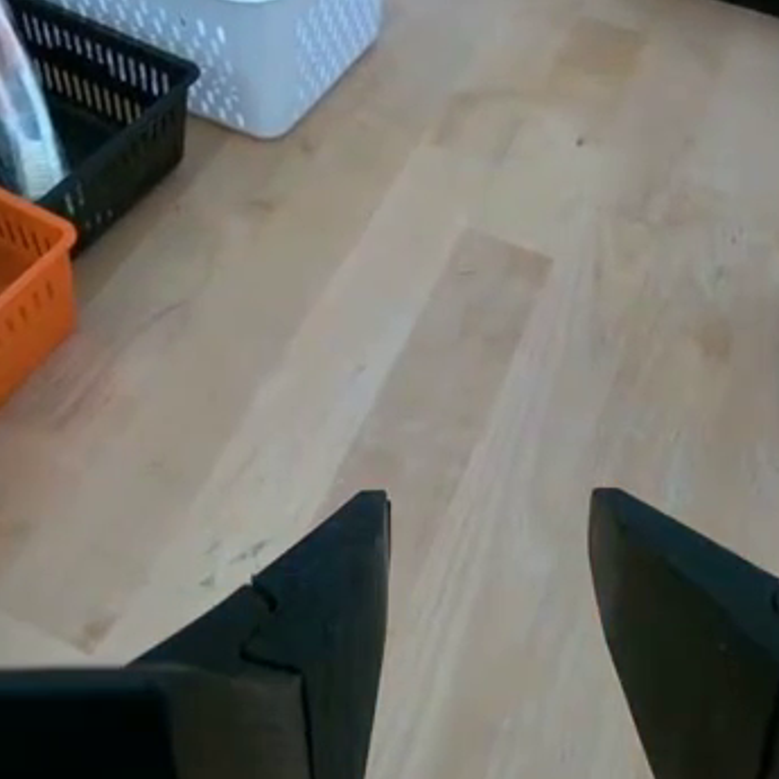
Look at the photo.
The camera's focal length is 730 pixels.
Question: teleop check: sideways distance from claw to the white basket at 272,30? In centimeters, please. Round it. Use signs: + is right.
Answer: -8

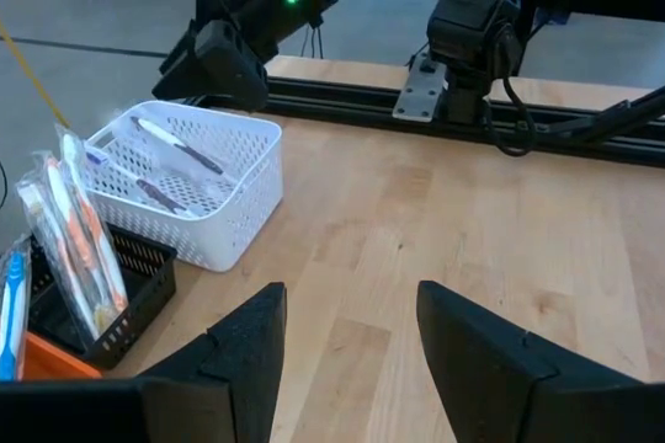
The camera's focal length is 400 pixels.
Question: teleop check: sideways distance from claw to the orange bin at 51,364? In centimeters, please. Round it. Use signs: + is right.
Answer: -21

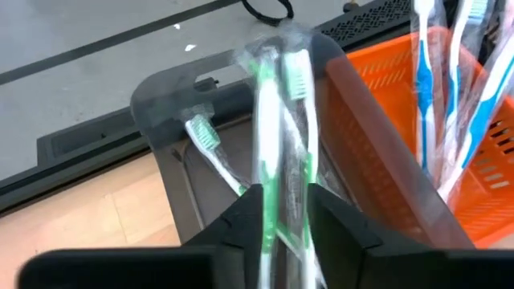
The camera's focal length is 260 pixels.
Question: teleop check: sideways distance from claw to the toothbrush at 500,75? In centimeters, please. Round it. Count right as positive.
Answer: +16

